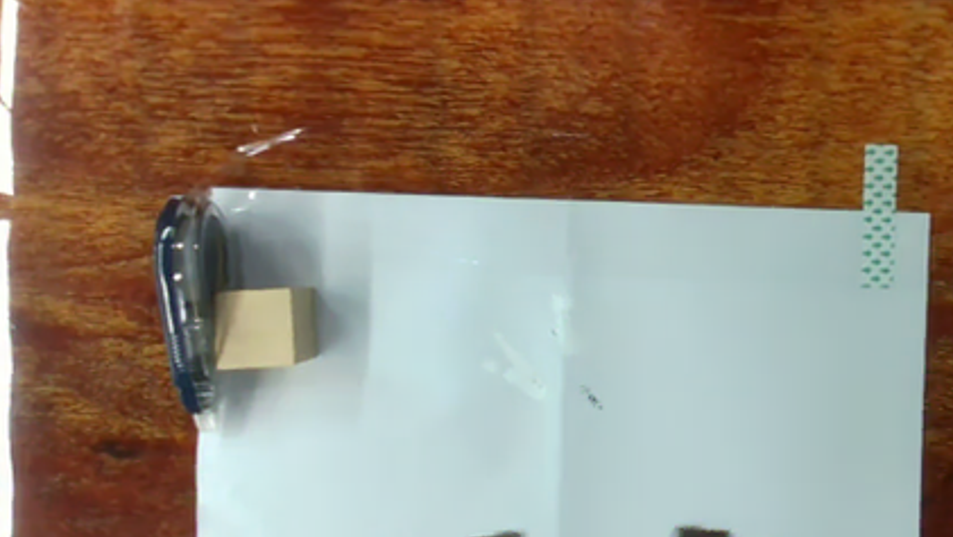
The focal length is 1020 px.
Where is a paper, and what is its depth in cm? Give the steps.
Pixel: (607, 374)
Endpoints: (205, 435), (919, 458)
Size in the image = √((919 - 205)² + (458 - 435)²) = 714 px
True size ≈ 29.1 cm
Depth = focal length × true size / size in the image = 1020 × 29.1 / 714 = 41.6 cm
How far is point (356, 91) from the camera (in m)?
0.419
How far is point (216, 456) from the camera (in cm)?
41.8
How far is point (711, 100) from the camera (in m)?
0.418
